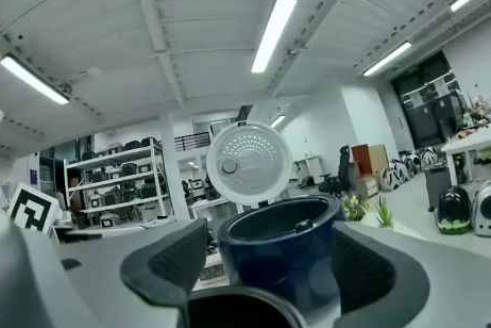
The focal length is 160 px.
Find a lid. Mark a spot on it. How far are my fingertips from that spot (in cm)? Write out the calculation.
Where the fingertips would meet: pixel (257, 220), depth ~ 10.7 cm
Lid: pixel (250, 156), depth ~ 50.3 cm
Forward = object depth - fingertip depth = 50.3 - 10.7 = 39.6 cm
Right of the fingertips ~ -4.7 cm
Down from the fingertips ~ -1.7 cm
Straight-line distance = sqrt(forward**2 + right**2 + down**2) = sqrt(39.6**2 + (-4.7)**2 + (-1.7)**2) = 39.9 cm
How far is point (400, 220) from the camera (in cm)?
147.9
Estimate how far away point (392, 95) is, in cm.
379.4
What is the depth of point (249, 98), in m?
3.569
